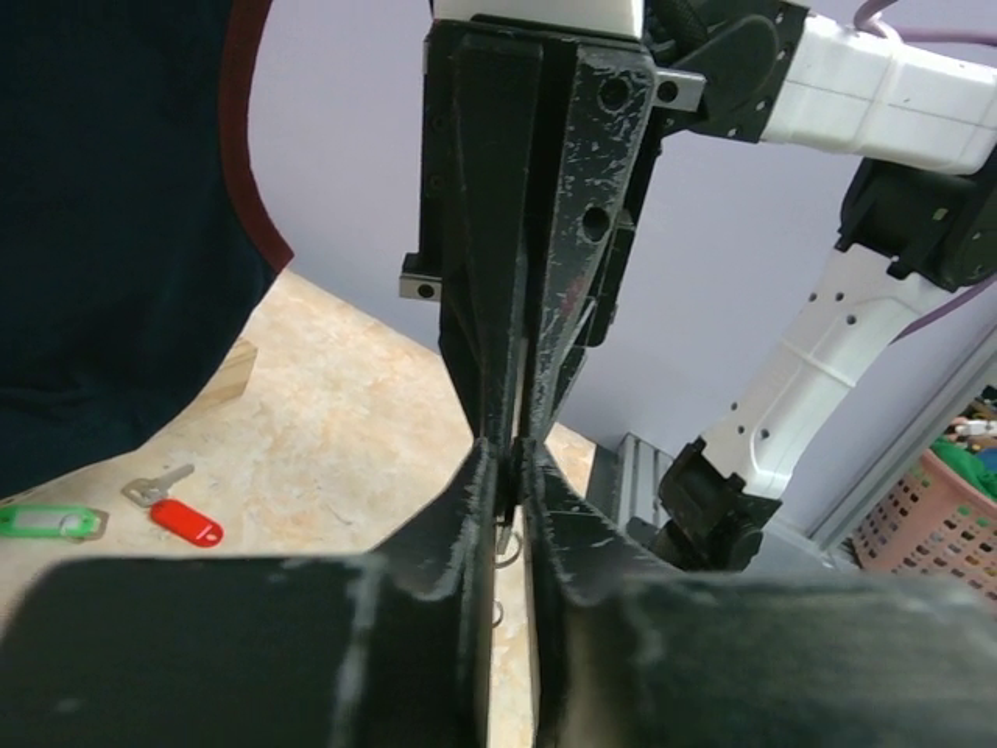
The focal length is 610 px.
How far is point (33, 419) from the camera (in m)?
0.327
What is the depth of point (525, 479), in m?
0.115
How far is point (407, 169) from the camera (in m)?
0.804
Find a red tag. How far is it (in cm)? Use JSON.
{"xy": [167, 513], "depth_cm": 38.9}
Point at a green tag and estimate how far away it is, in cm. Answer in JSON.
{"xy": [22, 521], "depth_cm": 34.0}
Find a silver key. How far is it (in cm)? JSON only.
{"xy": [144, 491], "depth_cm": 39.7}
